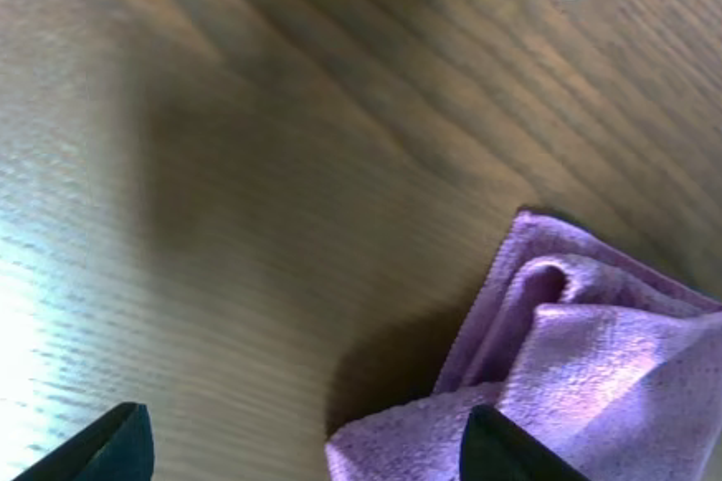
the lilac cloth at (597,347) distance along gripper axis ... 80 millimeters
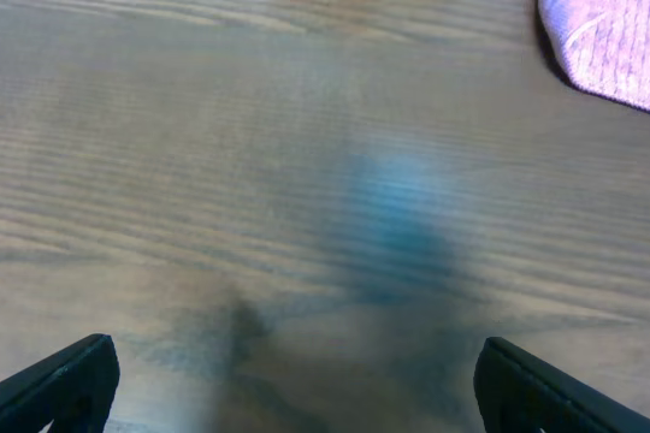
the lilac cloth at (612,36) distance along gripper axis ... 220 millimeters
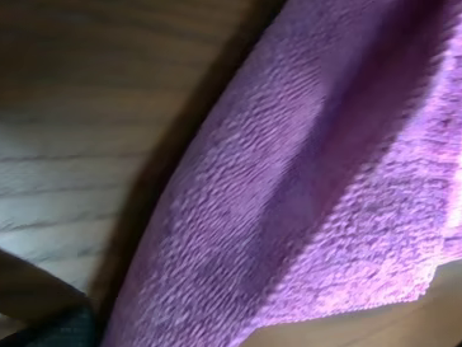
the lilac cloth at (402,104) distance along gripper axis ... 34 millimeters
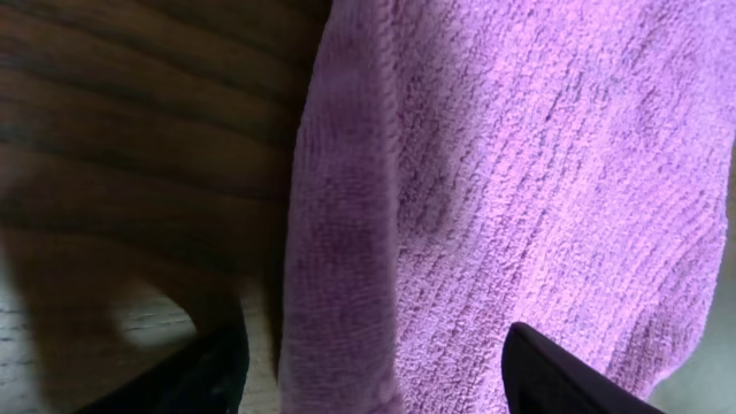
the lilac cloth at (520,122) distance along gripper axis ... 62 millimeters
